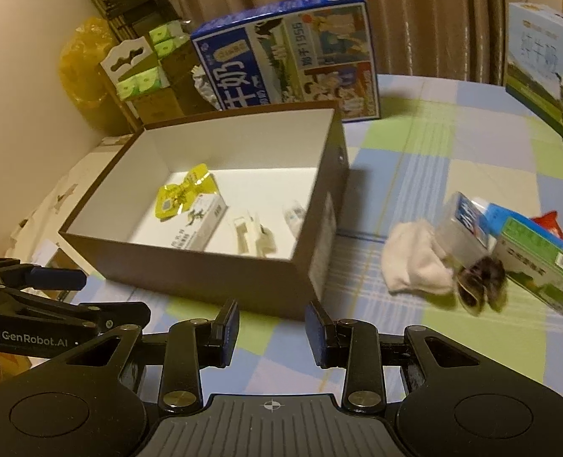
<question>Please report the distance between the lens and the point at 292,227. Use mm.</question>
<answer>Estimated at 396 millimetres.</answer>
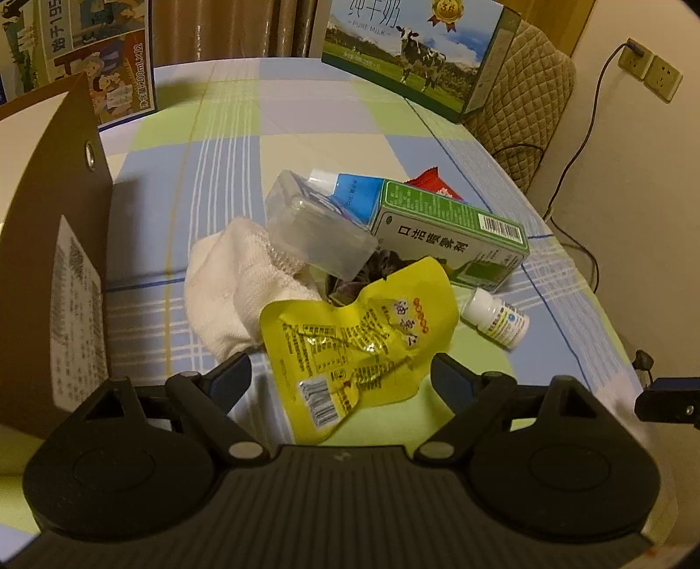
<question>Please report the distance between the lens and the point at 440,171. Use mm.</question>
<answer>Estimated at 340 millimetres.</answer>
